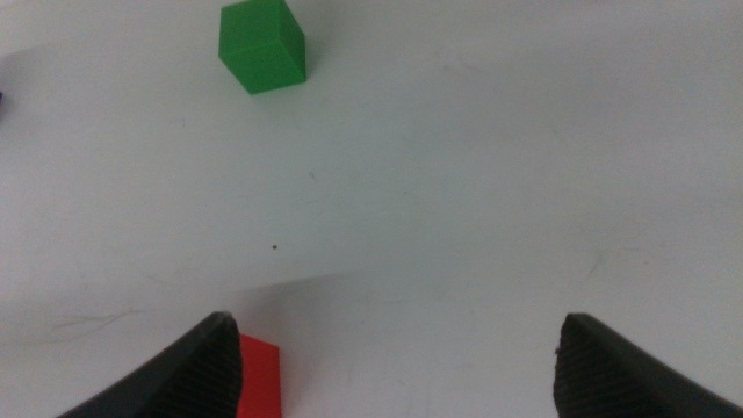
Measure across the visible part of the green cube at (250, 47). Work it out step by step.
Real size: about 7.0 cm
Opposite edges: (218, 47), (305, 47)
Size in the image = 305 - 218 = 87 px
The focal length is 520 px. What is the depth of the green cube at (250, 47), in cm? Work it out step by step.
Depth = focal length * real size / size in the image = 520 * 7.0 / 87 = 41.8 cm
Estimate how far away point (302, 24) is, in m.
0.46
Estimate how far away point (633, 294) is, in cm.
29.6
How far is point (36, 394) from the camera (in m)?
0.38
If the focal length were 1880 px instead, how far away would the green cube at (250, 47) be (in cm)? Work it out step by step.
Depth = focal length * real size / size in the image = 1880 * 7.0 / 87 = 151.3 cm
